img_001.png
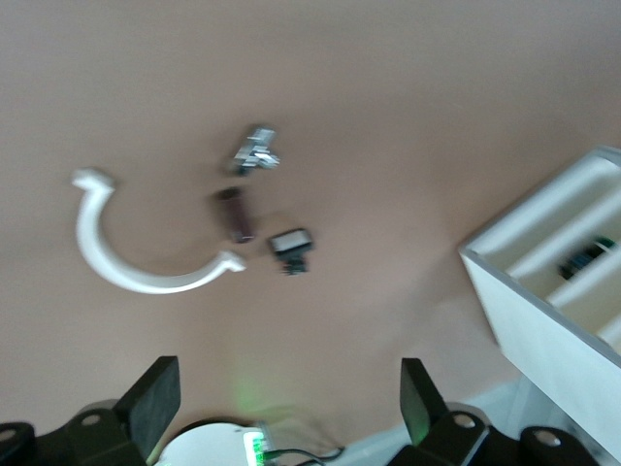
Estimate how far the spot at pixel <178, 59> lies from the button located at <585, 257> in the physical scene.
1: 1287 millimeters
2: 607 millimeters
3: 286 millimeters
2

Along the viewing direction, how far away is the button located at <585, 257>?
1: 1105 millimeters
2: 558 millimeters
2

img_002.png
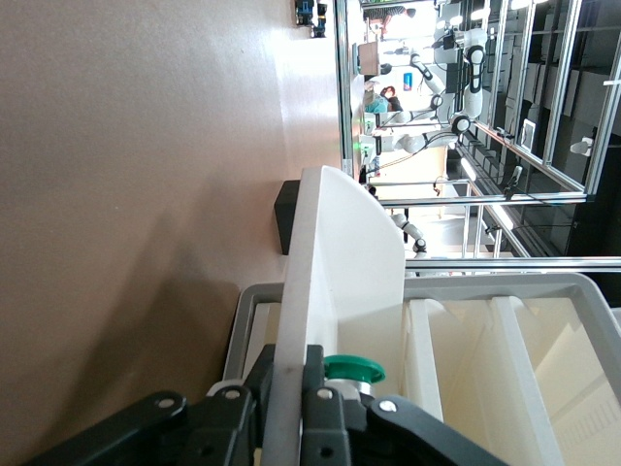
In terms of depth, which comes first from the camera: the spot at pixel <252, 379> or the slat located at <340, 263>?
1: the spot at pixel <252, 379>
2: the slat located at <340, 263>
1

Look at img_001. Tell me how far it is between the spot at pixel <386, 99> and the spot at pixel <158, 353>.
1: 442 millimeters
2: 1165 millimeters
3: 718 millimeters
1

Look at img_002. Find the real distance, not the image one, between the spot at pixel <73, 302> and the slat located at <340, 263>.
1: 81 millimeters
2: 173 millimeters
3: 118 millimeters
2

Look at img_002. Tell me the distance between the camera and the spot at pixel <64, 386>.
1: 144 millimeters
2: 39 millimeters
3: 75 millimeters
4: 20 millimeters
1

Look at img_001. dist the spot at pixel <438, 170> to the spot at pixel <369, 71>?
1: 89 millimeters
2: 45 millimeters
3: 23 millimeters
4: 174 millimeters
4

